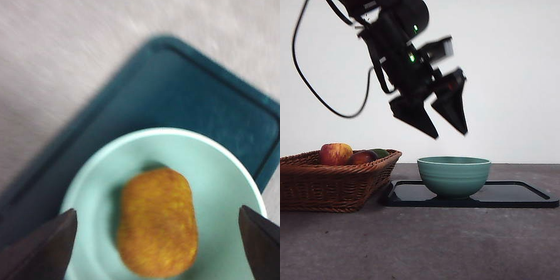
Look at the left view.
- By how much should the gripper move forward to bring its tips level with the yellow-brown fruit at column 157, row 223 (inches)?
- That'd be 1.8 in.
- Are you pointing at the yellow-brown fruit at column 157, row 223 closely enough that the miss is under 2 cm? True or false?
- false
